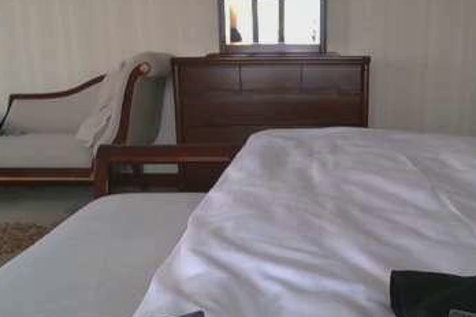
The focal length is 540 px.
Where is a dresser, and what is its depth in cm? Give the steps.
Pixel: (231, 96)
Opposite edges: (175, 98), (368, 98)
Span in pixels = 368 - 175 = 193 px
Physical span ≈ 114.2 cm
Depth = focal length × physical span / span in pixels = 540 × 114.2 / 193 = 319.5 cm
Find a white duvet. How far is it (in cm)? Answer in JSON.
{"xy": [286, 256], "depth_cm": 65.7}
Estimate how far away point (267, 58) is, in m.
3.151
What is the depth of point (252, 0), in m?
3.463
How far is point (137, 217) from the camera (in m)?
1.441
